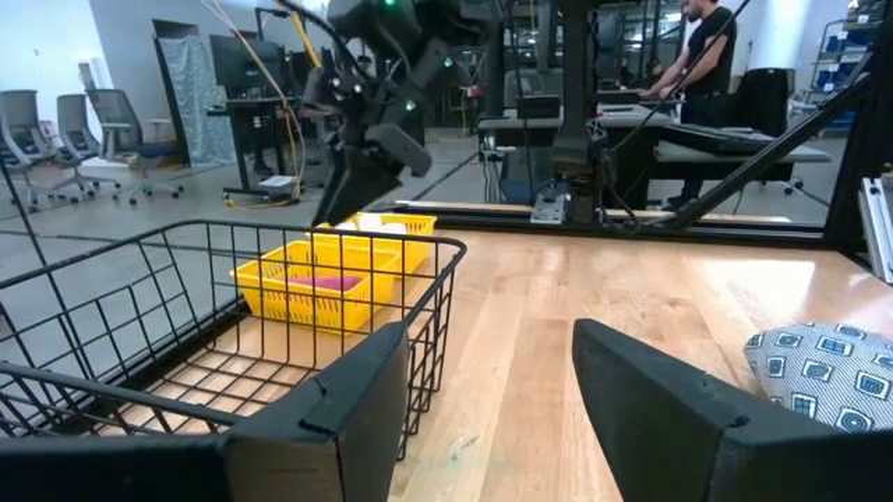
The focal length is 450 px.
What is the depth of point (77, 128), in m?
4.493
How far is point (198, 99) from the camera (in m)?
5.179
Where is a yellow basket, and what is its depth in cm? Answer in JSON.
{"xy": [332, 299], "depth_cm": 43.2}
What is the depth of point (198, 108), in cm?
520.4
